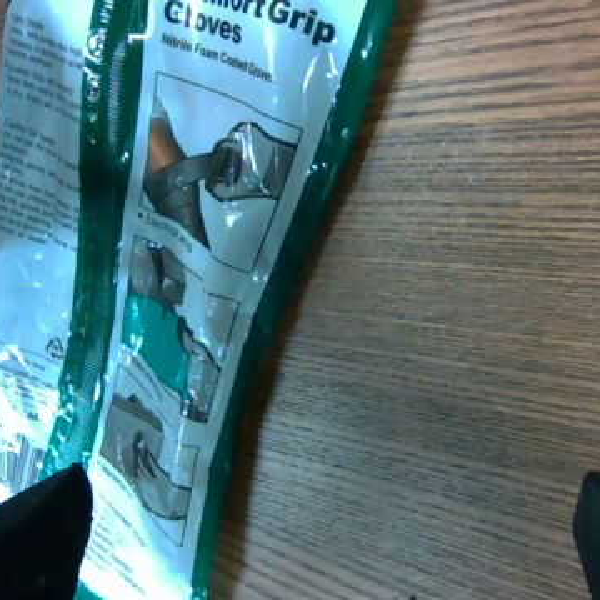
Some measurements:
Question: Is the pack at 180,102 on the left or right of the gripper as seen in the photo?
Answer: left

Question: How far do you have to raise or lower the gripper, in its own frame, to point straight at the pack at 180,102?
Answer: 5.9 cm up

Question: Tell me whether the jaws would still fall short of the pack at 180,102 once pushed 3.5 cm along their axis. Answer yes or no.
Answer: yes

